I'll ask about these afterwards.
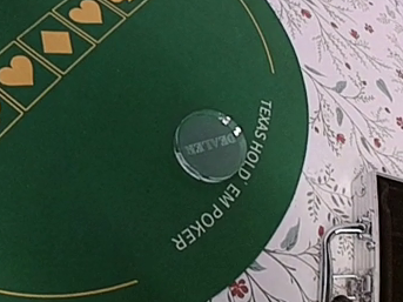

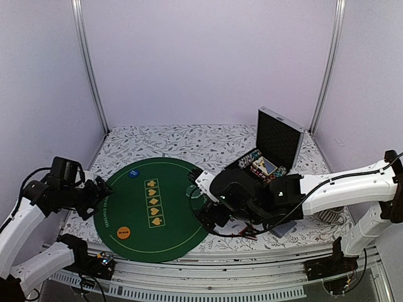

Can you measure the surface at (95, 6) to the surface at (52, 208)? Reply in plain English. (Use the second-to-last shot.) The vector from the surface at (95, 6) to the surface at (52, 208) has a length of 19.4 centimeters.
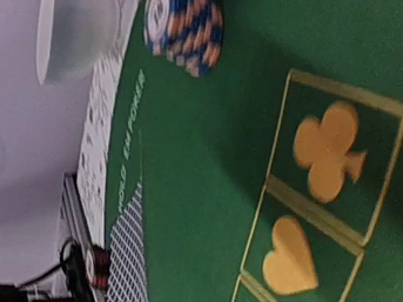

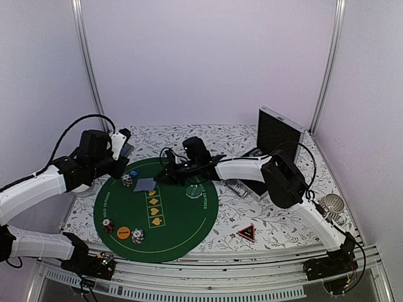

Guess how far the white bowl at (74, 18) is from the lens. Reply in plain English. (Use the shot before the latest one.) Along the camera's viewing axis, the white bowl at (74, 18) is 29.2 centimeters out.
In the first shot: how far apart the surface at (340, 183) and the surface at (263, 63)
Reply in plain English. The estimated distance from the surface at (263, 63) to the surface at (340, 183) is 13.7 centimeters.
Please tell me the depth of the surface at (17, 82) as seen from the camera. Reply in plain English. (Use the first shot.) Measured from the camera, the surface at (17, 82) is 28.7 centimeters away.
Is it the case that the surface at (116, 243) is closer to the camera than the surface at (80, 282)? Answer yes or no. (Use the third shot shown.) yes
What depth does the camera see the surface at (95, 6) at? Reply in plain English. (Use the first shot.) The depth of the surface at (95, 6) is 34.4 centimeters.
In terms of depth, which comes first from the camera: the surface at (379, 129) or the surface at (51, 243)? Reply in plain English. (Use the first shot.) Comparing the surface at (379, 129) with the surface at (51, 243), the nearer to the camera is the surface at (51, 243).
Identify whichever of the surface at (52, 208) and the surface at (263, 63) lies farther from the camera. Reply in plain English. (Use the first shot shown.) Between the surface at (52, 208) and the surface at (263, 63), the one lying at greater depth is the surface at (263, 63).
